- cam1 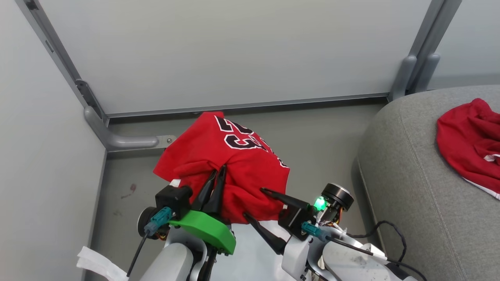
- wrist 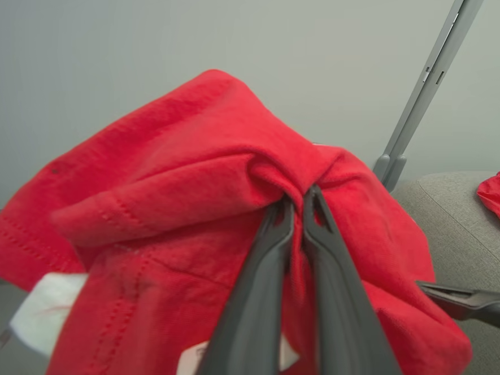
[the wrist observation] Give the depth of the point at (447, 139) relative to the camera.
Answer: The camera's distance to the point at (447, 139) comes out to 78.3cm.
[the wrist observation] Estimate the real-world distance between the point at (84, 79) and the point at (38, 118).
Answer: The vector from the point at (84, 79) to the point at (38, 118) has a length of 10.8cm.
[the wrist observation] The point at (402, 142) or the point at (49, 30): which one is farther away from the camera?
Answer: Of the point at (402, 142) and the point at (49, 30), the one with the larger depth is the point at (402, 142).
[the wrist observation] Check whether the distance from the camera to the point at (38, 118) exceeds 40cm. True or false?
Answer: True
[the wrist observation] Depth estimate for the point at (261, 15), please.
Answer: Relative to the camera, the point at (261, 15) sits at a depth of 47.8cm.
